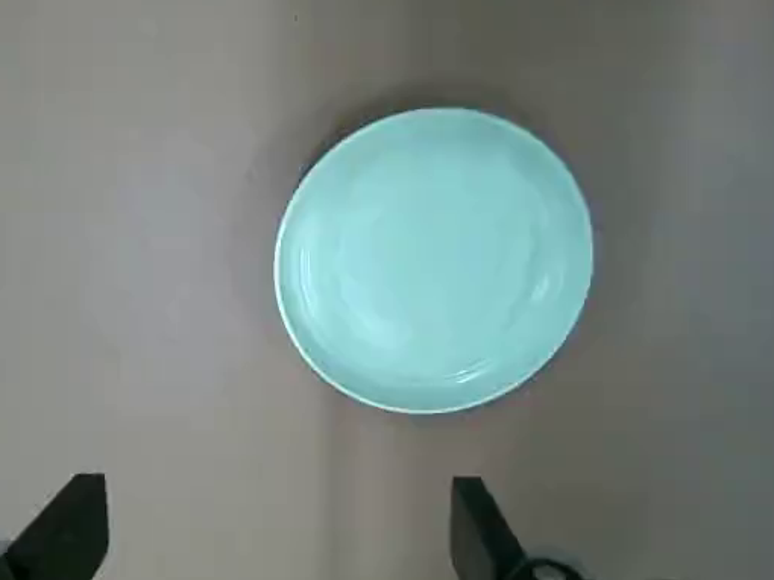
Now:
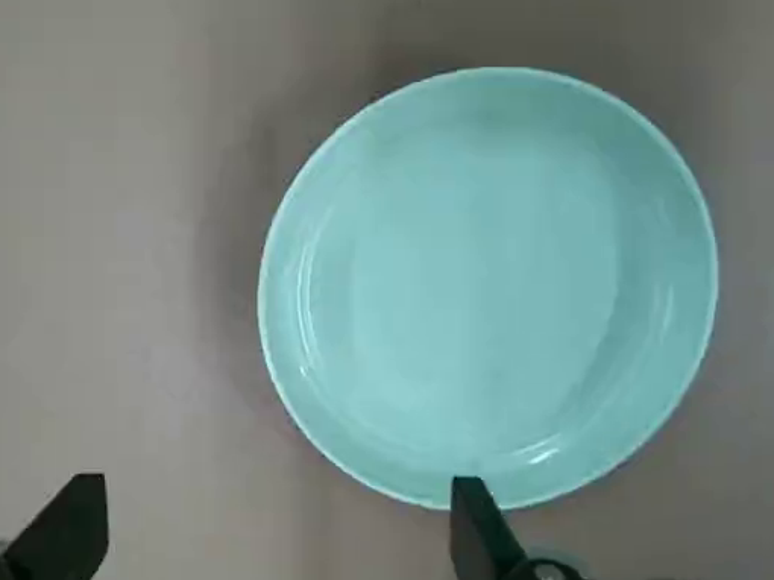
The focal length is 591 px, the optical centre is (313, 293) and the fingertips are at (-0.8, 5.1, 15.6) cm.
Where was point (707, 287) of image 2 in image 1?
[587, 257]
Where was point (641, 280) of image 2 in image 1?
[543, 252]
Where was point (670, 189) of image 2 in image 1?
[560, 192]
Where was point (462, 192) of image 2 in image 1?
[419, 193]
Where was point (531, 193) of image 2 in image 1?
[468, 194]
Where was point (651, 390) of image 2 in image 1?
[551, 326]
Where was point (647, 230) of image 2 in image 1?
[546, 219]
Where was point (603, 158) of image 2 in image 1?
[516, 170]
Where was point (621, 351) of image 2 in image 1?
[531, 300]
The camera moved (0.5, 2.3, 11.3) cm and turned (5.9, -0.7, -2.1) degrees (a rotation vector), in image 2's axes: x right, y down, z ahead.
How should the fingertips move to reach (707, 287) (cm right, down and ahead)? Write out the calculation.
In image 1: (587, 257)
Lens distortion: small
Without the rotation = (587, 257) rotated by (-5.9, 0.7, 2.1) degrees = (596, 328)
Parallax in x = 596 - 707 = -111 px
Pixels from centre = 596 - 313 = 283 px
Depth = (focal length · move right - pixels from centre · move ahead) / parallax = (591 · 0.5 - 283 · 11.3) / (-111) = (295.5 - 3197.9) / (-111) = -2902.4 / (-111) = 26.1 cm
Right of the camera ≈ 17.6 cm
Down from the camera ≈ -0.3 cm
From the fingertips = (right, down, depth) - fingertips = (17.6, -0.3, 26.1) - (-0.8, 5.1, 15.6) = (18.4, -5.4, 10.5) cm
Would the fingertips close on that exact spot? no
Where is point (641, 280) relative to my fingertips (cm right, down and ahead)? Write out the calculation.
In image 1: (543, 252)
Lens distortion: small
Without the rotation = (543, 252) rotated by (-5.9, 0.7, 2.1) degrees = (551, 321)
Parallax in x = 551 - 641 = -90 px
Pixels from centre = 551 - 313 = 238 px
Depth = (focal length · move right - pixels from centre · move ahead) / parallax = (591 · 0.5 - 238 · 11.3) / (-90) = (295.5 - 2689.4) / (-90) = -2393.9 / (-90) = 26.6 cm
Right of the camera = (x - centre x) · depth / focal length = (641 - 313) · 26.6 / 591 = 14.8 cm
Down from the camera = (y - centre y) · depth / focal length = (280 - 293) · 26.6 / 591 = -0.6 cm
From the fingertips = (right, down, depth) - fingertips = (14.8, -0.6, 26.6) - (-0.8, 5.1, 15.6) = (15.6, -5.7, 11.0) cm
Would the fingertips close on that exact spot? no
